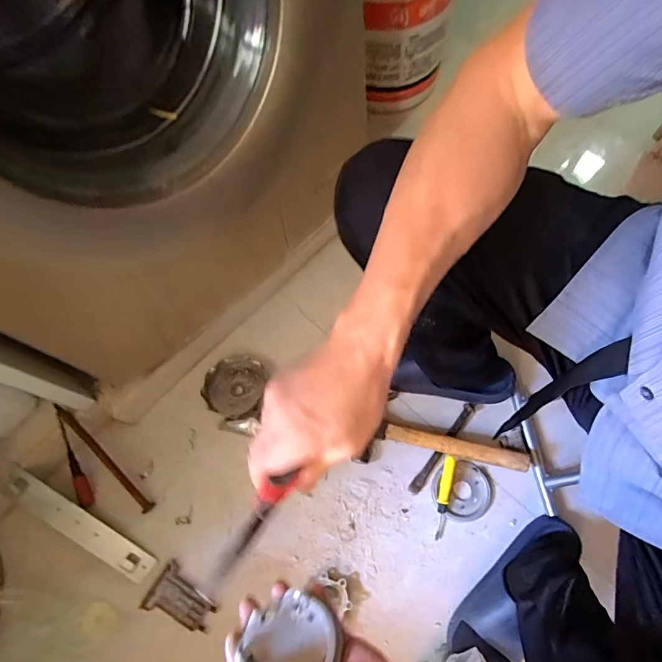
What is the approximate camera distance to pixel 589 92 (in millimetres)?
275

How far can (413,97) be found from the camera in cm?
106.4

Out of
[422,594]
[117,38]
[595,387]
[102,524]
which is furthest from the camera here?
[117,38]

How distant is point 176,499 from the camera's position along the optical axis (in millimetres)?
780

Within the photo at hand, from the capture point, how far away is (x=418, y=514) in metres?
0.722

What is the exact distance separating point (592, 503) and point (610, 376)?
0.520ft

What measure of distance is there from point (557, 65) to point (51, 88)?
78.7 cm

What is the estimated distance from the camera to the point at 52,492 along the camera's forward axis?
741 millimetres

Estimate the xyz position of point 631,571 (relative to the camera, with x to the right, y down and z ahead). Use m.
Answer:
(0.313, 0.251, 0.401)

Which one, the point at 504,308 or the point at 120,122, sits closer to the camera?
the point at 504,308

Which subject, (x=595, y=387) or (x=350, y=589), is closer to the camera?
(x=595, y=387)

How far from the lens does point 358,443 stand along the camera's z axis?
0.311 metres

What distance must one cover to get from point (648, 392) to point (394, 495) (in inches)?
20.84

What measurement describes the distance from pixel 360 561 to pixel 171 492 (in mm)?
364

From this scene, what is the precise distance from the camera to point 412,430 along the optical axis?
29.72 inches

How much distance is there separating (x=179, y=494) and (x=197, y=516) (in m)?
0.054

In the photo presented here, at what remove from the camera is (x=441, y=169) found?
32.8 cm

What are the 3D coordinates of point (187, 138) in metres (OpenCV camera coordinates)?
(-0.170, -0.226, 0.569)

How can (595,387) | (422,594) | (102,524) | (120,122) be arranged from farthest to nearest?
(102,524)
(422,594)
(120,122)
(595,387)

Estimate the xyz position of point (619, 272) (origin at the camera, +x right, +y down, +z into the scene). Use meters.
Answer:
(0.274, -0.054, 0.399)

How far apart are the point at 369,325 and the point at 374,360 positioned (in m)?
0.027

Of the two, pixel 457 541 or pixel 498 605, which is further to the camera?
pixel 457 541

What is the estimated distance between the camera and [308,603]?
1.143ft
